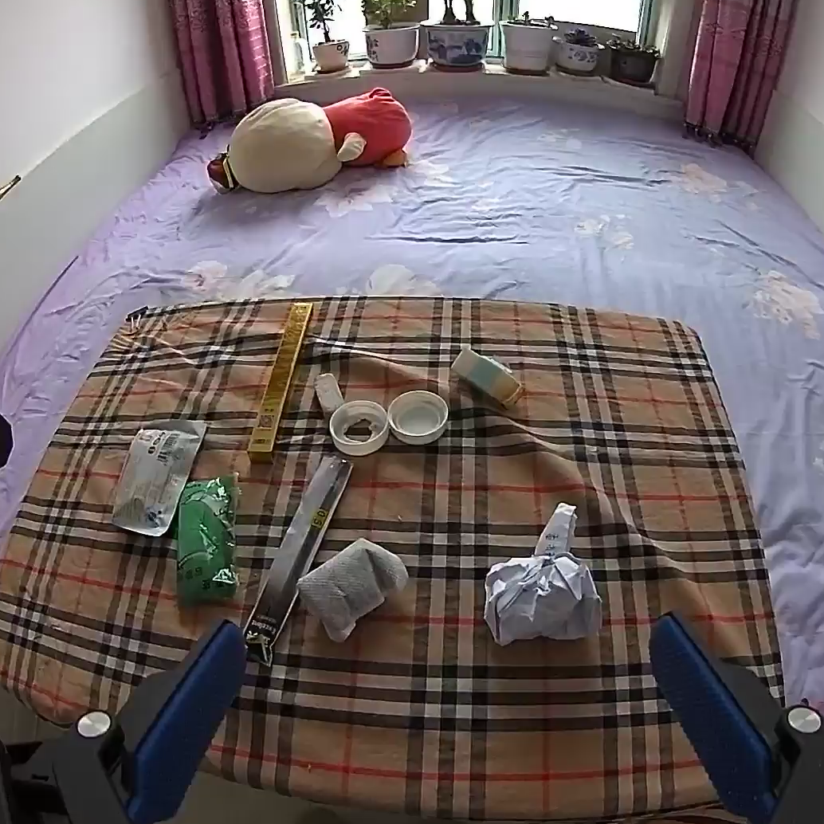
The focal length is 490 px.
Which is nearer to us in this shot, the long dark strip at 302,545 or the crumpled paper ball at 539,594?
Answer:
the crumpled paper ball
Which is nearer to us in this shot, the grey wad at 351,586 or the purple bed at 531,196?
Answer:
the grey wad
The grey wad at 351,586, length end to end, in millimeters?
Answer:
54 millimeters
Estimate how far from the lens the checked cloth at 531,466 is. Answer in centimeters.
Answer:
31.5 centimeters
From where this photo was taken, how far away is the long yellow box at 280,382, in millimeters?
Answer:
342 millimeters
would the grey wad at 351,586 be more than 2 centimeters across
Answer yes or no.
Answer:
yes
